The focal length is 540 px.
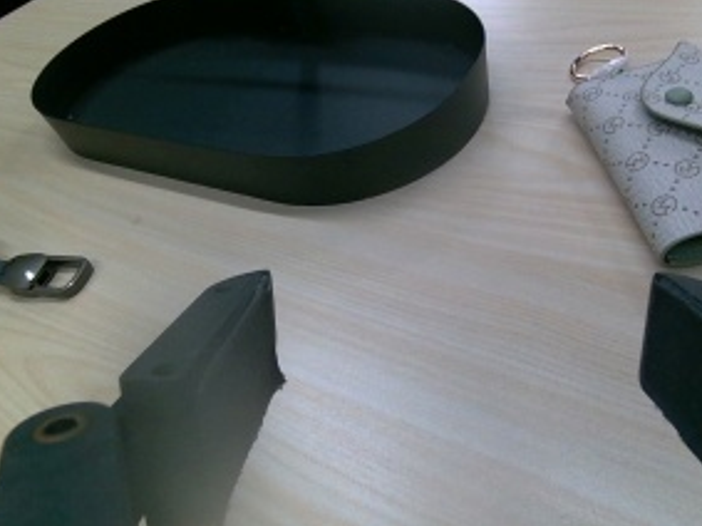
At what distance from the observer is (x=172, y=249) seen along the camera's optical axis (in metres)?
0.263

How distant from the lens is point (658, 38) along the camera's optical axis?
0.276 metres

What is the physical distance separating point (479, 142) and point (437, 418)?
0.465 ft

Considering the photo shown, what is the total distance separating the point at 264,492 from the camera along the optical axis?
17.2 cm

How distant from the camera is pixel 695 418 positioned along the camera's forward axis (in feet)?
0.255

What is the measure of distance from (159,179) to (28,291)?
8.4 cm

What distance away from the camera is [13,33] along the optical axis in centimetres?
53.1

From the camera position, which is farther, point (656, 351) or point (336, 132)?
point (336, 132)

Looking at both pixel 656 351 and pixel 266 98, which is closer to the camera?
pixel 656 351

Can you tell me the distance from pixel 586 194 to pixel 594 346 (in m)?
0.074

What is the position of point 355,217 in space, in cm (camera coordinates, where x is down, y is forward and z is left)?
(-2.1, 24.4, -0.3)

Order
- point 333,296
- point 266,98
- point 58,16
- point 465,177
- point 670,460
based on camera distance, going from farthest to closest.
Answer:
1. point 58,16
2. point 266,98
3. point 465,177
4. point 333,296
5. point 670,460

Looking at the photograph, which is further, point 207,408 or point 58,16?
point 58,16

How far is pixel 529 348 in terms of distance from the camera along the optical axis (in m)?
0.179

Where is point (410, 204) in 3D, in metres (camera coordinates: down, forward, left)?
(-0.026, 0.241, -0.027)

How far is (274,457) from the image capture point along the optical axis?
0.179 meters

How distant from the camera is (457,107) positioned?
0.795ft

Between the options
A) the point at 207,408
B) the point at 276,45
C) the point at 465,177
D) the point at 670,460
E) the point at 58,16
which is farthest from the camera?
the point at 58,16

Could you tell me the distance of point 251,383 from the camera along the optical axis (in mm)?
89

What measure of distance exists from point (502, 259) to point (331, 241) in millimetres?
75

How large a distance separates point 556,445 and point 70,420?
0.134m

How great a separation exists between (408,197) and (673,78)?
122 mm

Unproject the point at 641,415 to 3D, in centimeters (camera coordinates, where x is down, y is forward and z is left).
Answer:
(4.6, 15.4, -8.8)
